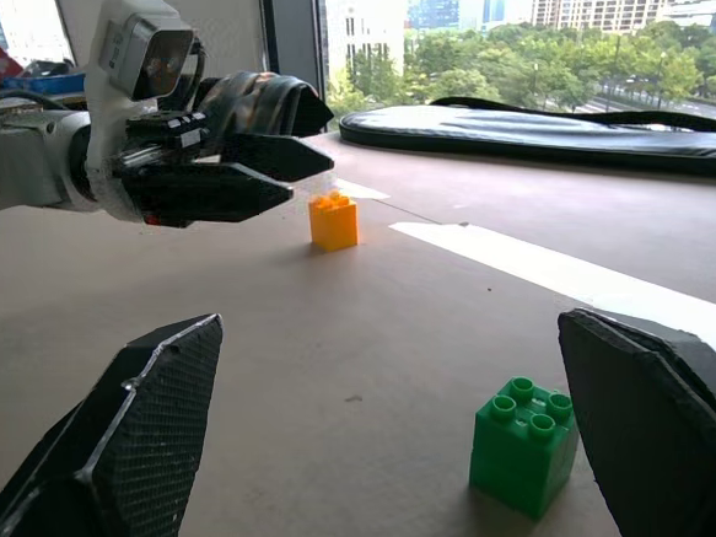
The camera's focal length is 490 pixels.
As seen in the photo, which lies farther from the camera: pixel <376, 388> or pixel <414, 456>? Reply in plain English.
Pixel <376, 388>, by depth.
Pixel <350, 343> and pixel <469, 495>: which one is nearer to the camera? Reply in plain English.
It looks like pixel <469, 495> is nearer.
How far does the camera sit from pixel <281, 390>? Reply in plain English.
Estimated at 10.2 inches.
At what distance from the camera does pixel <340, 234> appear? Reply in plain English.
16.2 inches, roughly.
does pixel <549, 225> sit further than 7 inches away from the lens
yes
